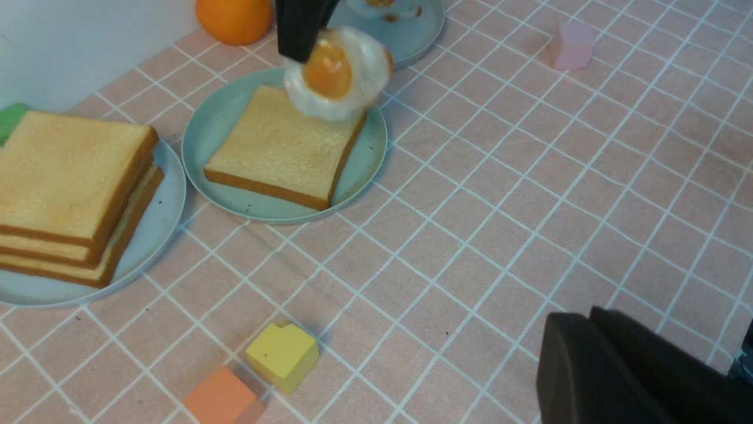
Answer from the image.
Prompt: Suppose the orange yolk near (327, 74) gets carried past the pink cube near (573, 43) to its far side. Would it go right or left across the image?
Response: right

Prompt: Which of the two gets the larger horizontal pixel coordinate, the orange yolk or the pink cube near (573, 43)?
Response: the pink cube

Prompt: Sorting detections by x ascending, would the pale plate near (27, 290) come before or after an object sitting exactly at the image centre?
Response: before

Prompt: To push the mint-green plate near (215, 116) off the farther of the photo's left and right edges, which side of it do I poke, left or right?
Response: left

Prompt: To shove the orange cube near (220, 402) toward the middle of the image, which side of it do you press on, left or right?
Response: left

